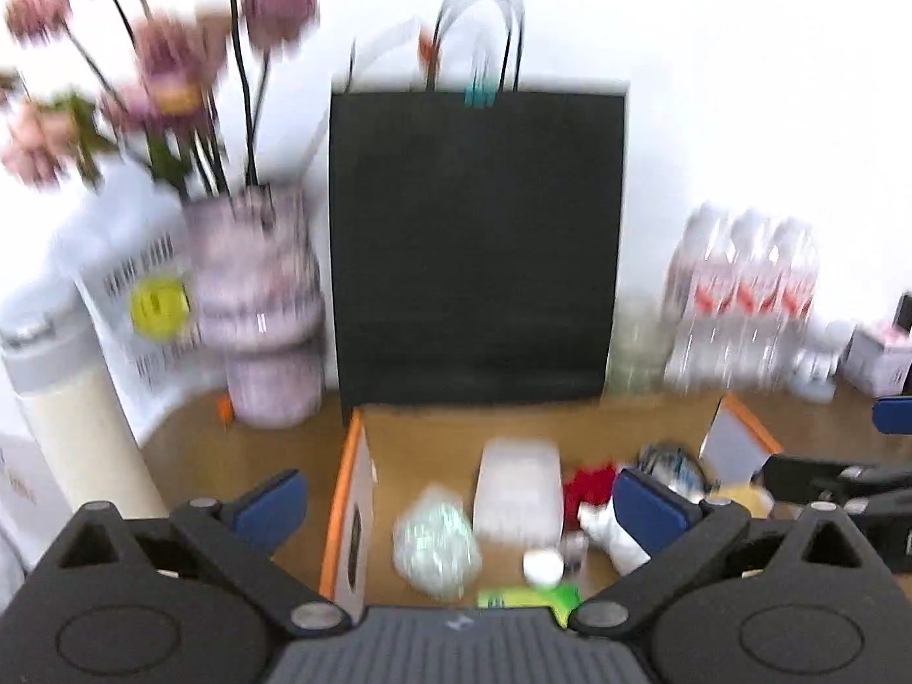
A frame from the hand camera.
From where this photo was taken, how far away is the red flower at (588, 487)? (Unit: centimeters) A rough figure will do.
Maybe 33 centimeters.

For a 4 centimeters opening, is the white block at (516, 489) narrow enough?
no

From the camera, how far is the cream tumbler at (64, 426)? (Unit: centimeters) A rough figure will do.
It's about 19 centimeters away.

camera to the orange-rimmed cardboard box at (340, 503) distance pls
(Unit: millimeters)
The orange-rimmed cardboard box at (340, 503) sits about 286 millimeters away.

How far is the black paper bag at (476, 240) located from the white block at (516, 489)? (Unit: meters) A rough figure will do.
About 0.20 meters apart.

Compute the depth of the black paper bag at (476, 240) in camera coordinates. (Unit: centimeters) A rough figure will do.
Roughly 40 centimeters.

